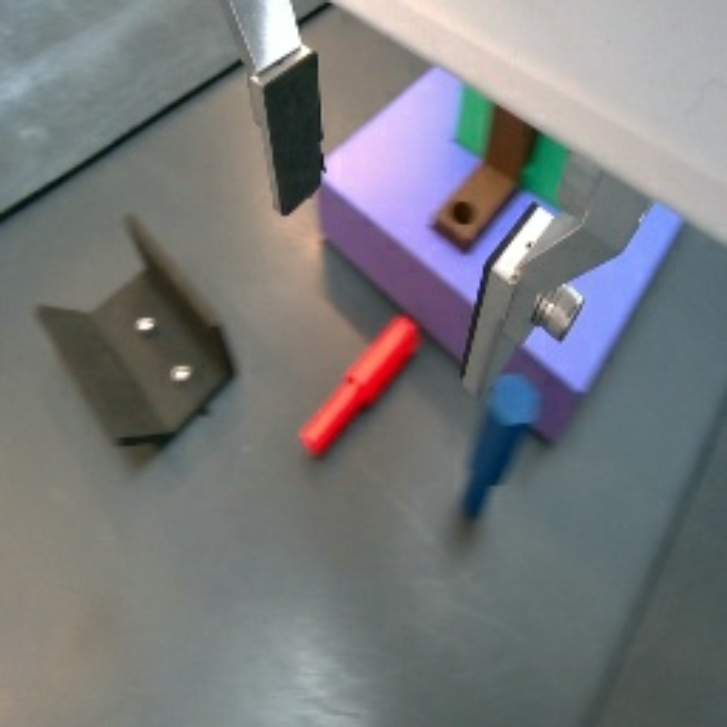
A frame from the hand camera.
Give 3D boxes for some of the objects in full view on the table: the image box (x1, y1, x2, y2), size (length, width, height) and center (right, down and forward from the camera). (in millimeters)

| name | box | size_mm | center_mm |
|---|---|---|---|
| red plastic peg | [298, 315, 420, 454] | [100, 21, 22] | [-1, 14, 312] |
| black metal bracket | [37, 219, 236, 446] | [119, 85, 48] | [-165, -14, 318] |

